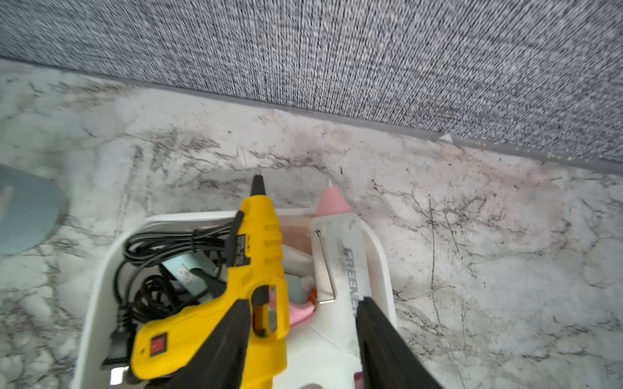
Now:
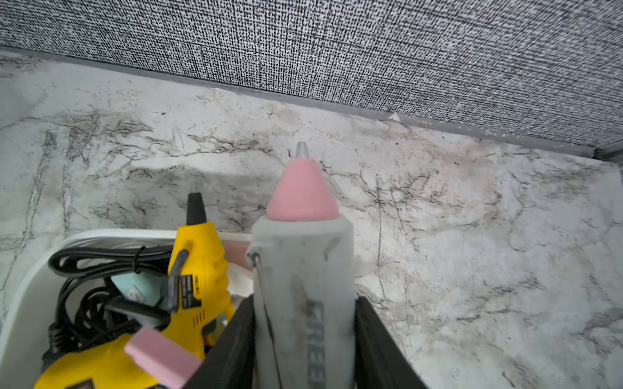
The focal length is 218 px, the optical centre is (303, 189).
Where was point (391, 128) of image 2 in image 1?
[444, 149]
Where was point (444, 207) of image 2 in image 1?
[504, 232]
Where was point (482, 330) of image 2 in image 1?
[553, 372]
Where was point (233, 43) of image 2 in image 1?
[294, 70]
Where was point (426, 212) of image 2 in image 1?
[484, 236]
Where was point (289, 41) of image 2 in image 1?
[347, 67]
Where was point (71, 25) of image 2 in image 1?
[161, 58]
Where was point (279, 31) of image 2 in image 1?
[339, 59]
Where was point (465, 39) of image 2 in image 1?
[531, 62]
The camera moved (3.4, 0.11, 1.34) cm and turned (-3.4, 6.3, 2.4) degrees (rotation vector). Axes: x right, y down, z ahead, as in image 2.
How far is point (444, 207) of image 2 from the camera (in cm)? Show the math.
Match in image 1: (504, 232)
Lens distortion: small
Corrected for the turn = (504, 232) rotated by (3.4, -6.3, -2.4) degrees = (463, 208)
Parallax in x = 463 - 444 = 19 px
Pixels from centre = 463 - 303 = 160 px
Depth = (focal length * move right - pixels from centre * move ahead) / parallax = (218 * 3.4 - 160 * 1.34) / 19 = (741.2 - 214.4) / 19 = 526.8 / 19 = 27.7 cm
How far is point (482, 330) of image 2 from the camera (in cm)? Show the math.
Match in image 1: (553, 372)
Lens distortion: small, but non-square pixels can throw off triangulation
Depth by eye ~ 25.1 cm
